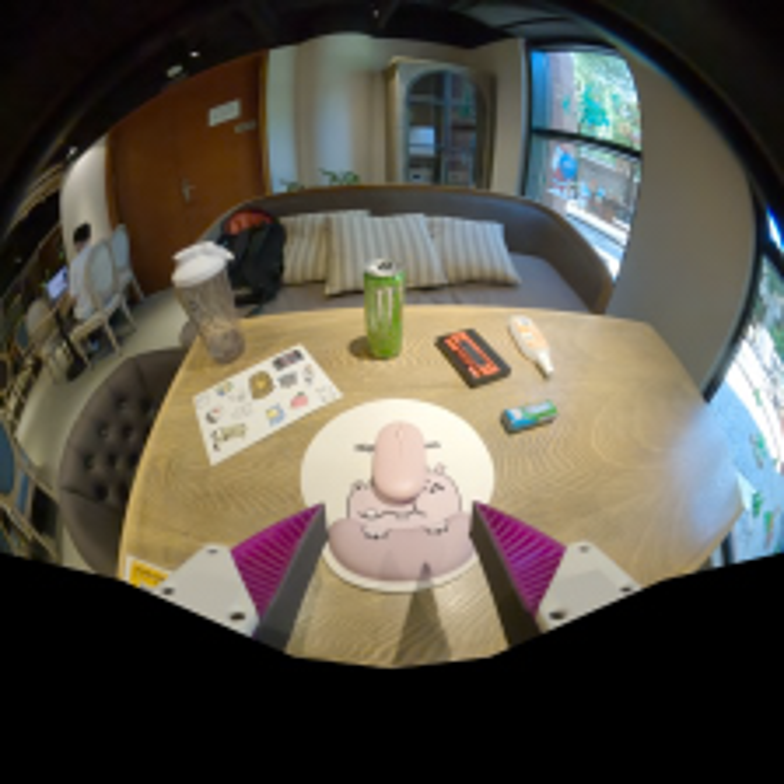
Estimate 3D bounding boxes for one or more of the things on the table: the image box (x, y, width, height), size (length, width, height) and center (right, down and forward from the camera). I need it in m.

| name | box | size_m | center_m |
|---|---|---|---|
| round mouse pad | [301, 399, 193, 193] | [0.245, 0.225, 0.021] | [0.013, 0.100, 0.339] |
| small blue green battery | [500, 399, 56, 35] | [0.089, 0.029, 0.022] | [0.190, 0.038, 0.394] |

